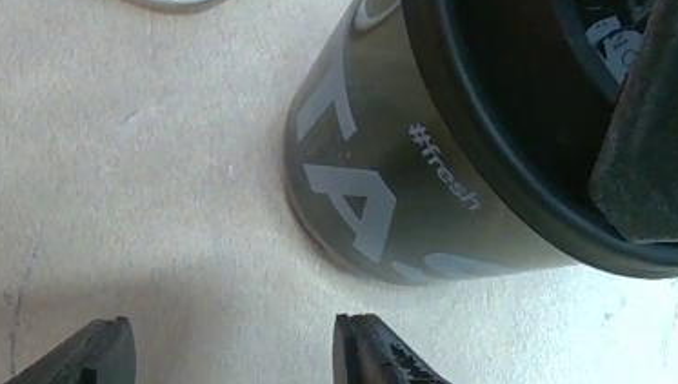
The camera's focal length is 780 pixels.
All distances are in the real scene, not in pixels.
How far is it from the spot at pixel (113,115) over to the spot at pixel (317,321)? Round it.
=> 7 centimeters
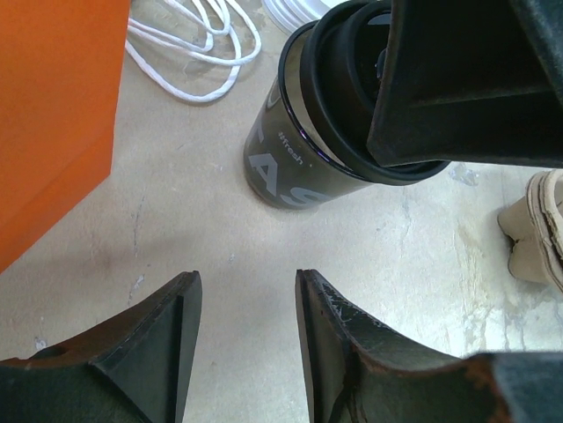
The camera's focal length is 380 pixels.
How far is it from the spot at pixel (226,96) over to the spot at pixel (148,102)? Round it.
=> 5 centimeters
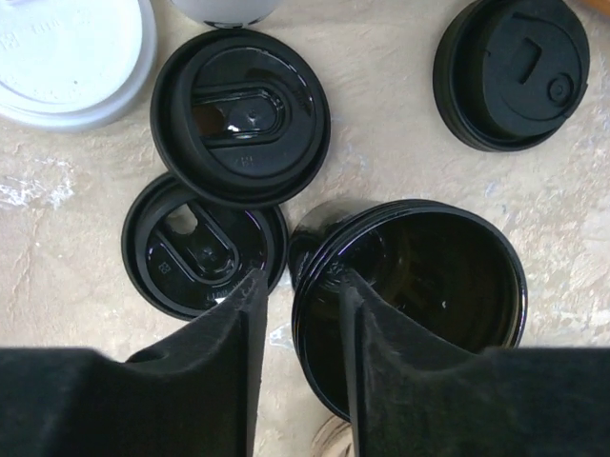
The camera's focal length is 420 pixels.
How far is it from the spot at pixel (329,49) over to the spot at pixel (254,20)? Round it.
=> 5 centimeters
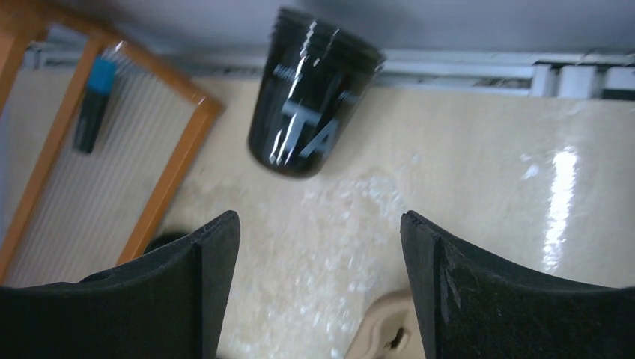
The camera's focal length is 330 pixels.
How far is it from the spot at pixel (535,332) over to the spot at pixel (492,99)? Round it.
=> 23 centimeters
